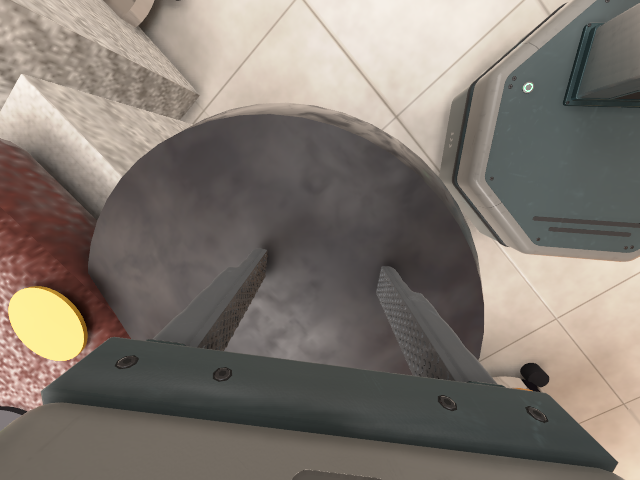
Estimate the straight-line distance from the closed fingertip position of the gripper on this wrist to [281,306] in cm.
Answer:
4.7

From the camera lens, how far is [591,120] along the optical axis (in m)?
0.53

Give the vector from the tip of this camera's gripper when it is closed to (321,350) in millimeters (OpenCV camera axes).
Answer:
(-1, 70, 14)

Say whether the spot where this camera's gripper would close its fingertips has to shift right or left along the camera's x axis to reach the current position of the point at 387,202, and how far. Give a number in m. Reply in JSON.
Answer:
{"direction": "right", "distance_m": 0.051}

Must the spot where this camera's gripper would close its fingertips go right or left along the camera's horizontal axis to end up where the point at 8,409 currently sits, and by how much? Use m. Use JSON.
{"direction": "left", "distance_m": 0.351}

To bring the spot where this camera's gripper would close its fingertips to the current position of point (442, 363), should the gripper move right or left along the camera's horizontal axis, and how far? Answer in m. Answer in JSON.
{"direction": "right", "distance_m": 0.046}

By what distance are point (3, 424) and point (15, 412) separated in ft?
0.10

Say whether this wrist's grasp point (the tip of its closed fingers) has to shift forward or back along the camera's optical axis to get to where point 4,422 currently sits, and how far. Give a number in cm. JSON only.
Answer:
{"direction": "forward", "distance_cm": 8.4}

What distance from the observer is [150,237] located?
230mm

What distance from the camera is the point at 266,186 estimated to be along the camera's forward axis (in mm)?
206

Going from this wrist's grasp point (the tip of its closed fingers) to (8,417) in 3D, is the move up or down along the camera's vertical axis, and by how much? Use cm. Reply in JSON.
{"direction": "down", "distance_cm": 17.4}

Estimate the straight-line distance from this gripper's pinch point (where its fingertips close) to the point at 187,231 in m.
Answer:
0.12

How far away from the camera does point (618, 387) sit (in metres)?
0.94

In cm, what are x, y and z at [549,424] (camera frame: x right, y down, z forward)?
(5.8, 4.7, 6.5)

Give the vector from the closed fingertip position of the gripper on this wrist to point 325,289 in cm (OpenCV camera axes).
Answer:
(0.2, 1.5, 0.1)

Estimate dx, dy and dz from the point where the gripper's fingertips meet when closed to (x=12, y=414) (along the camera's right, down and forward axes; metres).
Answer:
(-0.345, 0.169, 0.079)

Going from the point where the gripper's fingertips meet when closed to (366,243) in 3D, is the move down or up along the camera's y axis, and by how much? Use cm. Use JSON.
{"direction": "up", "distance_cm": 2.3}

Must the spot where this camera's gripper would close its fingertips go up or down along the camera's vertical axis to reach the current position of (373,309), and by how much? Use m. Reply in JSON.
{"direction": "down", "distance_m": 0.032}
